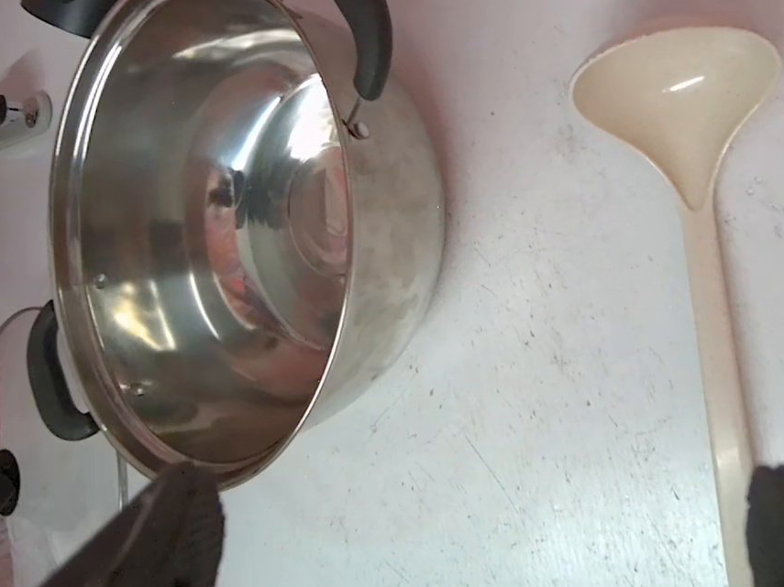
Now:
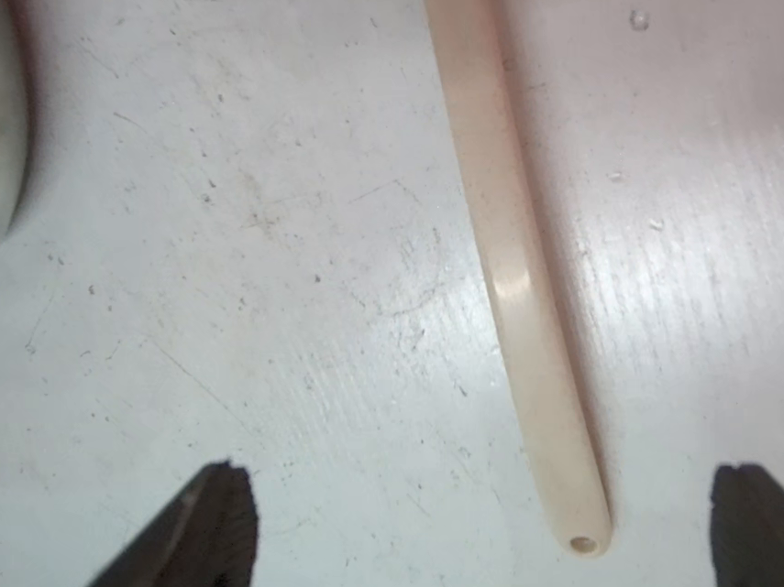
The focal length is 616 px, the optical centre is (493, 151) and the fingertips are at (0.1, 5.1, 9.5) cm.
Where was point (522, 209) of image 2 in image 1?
[732, 372]
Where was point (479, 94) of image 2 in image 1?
[712, 303]
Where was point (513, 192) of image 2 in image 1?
[728, 360]
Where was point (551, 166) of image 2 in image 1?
[748, 351]
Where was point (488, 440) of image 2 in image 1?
[692, 533]
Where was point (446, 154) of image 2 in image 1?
[686, 334]
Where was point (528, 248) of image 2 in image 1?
[734, 397]
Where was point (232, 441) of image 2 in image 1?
[501, 517]
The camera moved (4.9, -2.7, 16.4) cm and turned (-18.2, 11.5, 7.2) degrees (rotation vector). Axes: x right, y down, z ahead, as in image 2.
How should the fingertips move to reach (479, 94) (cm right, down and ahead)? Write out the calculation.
In image 1: (712, 303)
Lens distortion: small
With the camera's turn undone = (712, 303) rotated by (18.2, -11.5, -7.2) degrees = (581, 83)
Shift in x = 581 − 479 = 102 px
Pixels from centre = 581 − 493 = 88 px
Depth = (focal length × move right − pixels from centre × move ahead) ÷ shift = (616 × 4.9 − 88 × 16.4) ÷ 102 = (3018.4 − 1443.2) ÷ 102 = 1575.2 ÷ 102 = 15.4 cm
Right of the camera = (x − centre x) × depth ÷ focal length = (479 − 493) × 15.4 ÷ 616 = -0.3 cm
Down from the camera = (y − centre y) × depth ÷ focal length = (94 − 151) × 15.4 ÷ 616 = -1.4 cm
From the fingertips = (right, down, depth) − fingertips = (-0.3, -1.4, 15.4) − (0.1, 5.1, 9.5) = (-0.4, -6.5, 5.9) cm
Between the fingers? no
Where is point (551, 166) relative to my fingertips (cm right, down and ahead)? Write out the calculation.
In image 1: (748, 351)
Lens distortion: small
With the camera's turn undone = (748, 351) rotated by (18.2, -11.5, -7.2) degrees = (614, 121)
Shift in x = 614 − 551 = 63 px
Pixels from centre = 614 − 493 = 121 px
Depth = (focal length × move right − pixels from centre × move ahead) ÷ shift = (616 × 4.9 − 121 × 16.4) ÷ 63 = (3018.4 − 1984.4) ÷ 63 = 1034 ÷ 63 = 16.4 cm
Right of the camera = (x − centre x) × depth ÷ focal length = (551 − 493) × 16.4 ÷ 616 = 1.5 cm
Down from the camera = (y − centre y) × depth ÷ focal length = (166 − 151) × 16.4 ÷ 616 = 0.4 cm
From the fingertips = (right, down, depth) − fingertips = (1.5, 0.4, 16.4) − (0.1, 5.1, 9.5) = (1.4, -4.7, 6.9) cm
Between the fingers? no
